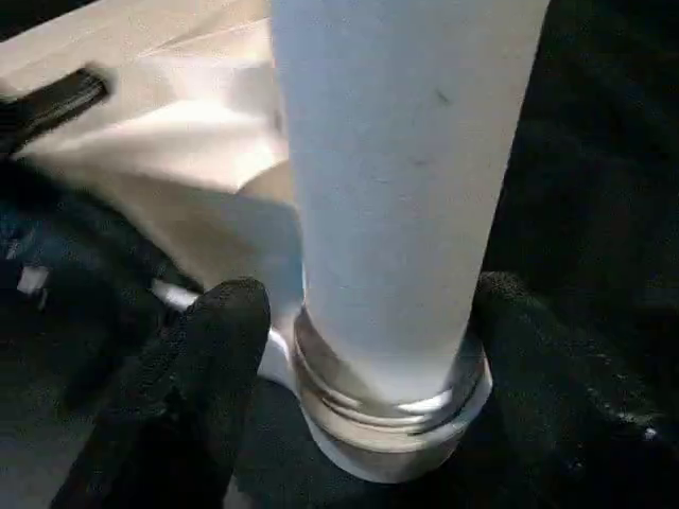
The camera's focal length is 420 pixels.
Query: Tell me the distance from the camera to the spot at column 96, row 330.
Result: 15.3 cm
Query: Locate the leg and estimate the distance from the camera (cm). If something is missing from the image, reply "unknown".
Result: column 403, row 200, 6.3 cm
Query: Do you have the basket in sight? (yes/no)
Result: no
